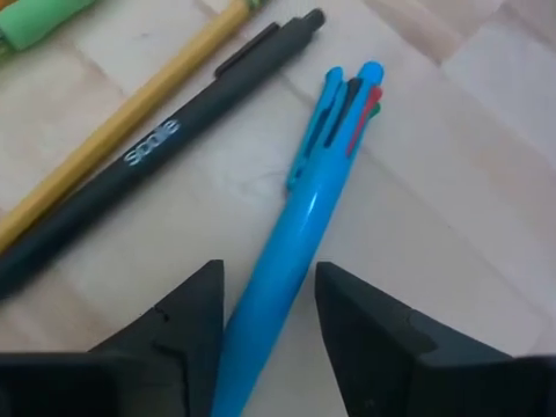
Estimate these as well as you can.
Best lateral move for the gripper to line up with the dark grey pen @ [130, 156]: left.
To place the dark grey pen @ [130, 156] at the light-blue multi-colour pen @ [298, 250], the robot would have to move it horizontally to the right in the image.
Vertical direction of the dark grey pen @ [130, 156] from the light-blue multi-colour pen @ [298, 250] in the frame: up
